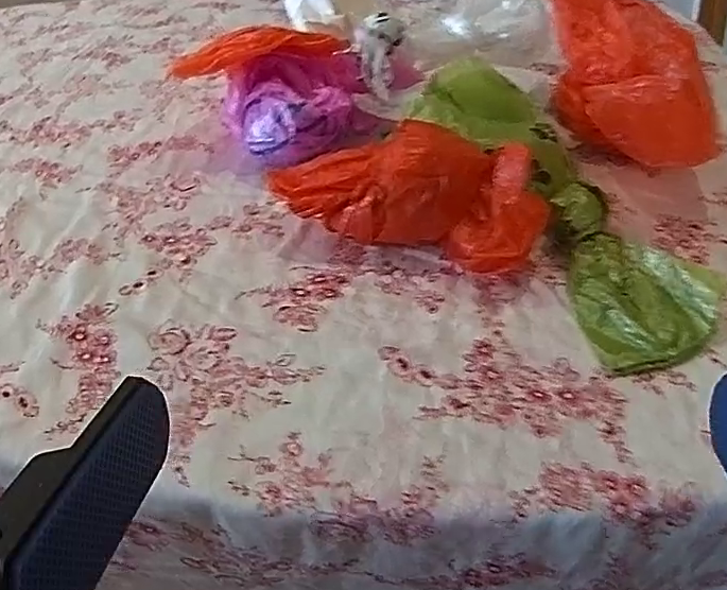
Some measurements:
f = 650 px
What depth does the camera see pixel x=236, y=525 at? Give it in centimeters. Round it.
around 22 cm
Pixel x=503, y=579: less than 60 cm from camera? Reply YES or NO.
YES
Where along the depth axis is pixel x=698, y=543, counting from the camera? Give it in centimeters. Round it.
around 21 cm
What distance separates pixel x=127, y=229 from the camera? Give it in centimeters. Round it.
around 32 cm
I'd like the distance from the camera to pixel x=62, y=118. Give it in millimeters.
around 428 mm
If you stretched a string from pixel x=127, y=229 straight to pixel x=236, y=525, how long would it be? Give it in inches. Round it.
around 7 in
